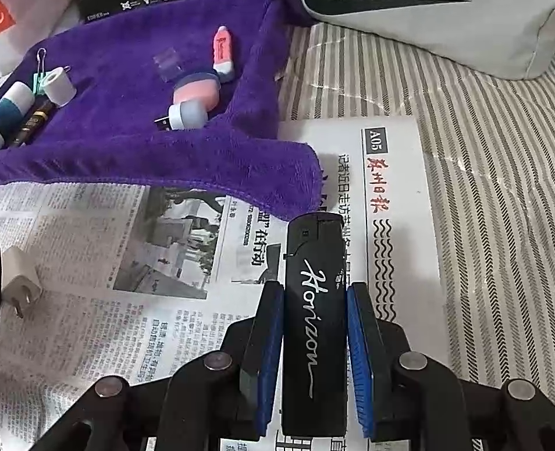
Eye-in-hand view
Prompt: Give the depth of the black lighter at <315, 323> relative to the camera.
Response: ~114 mm.

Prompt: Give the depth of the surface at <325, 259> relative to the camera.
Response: ~123 mm.

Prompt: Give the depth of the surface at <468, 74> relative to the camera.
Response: ~241 mm.

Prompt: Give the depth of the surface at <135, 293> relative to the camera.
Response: ~187 mm.

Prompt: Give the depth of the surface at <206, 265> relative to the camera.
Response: ~190 mm.

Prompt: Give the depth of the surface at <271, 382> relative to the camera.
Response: ~84 mm.

